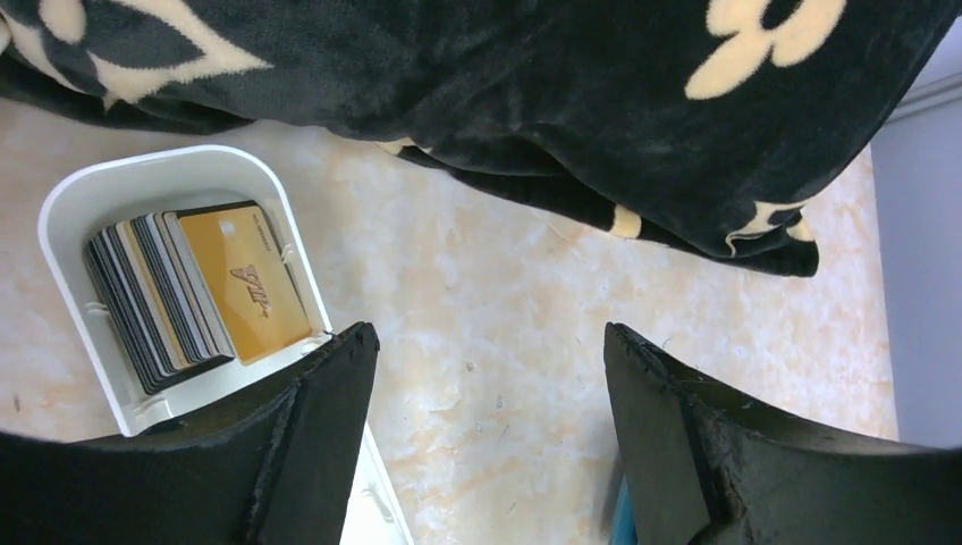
<question>Quick sanity check: is the tan credit card near (228, 235) closer than 9 centimetres to the end effector tips? Return JSON.</question>
<answer>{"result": false}</answer>
